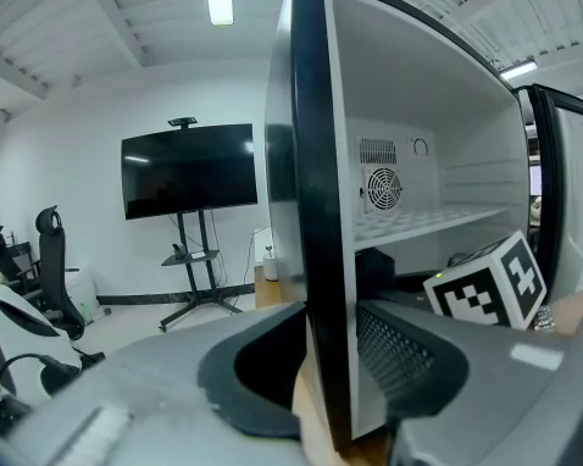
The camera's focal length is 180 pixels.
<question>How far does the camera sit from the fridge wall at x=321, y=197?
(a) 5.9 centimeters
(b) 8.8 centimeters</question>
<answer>b</answer>
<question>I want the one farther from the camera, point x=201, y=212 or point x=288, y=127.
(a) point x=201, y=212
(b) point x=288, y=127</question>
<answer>a</answer>
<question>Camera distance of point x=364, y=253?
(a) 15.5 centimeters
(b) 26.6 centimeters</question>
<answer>b</answer>
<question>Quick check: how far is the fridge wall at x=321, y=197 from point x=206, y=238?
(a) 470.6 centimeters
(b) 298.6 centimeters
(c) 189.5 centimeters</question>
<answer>c</answer>
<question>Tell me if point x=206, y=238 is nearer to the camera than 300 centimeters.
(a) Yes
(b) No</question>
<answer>a</answer>
